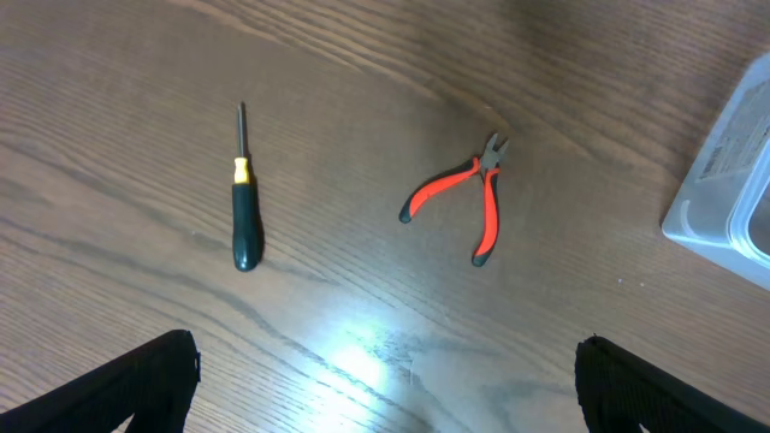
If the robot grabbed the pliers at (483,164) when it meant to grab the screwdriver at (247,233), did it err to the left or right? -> Right.
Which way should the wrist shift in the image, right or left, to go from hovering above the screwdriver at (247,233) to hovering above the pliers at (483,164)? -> Right.
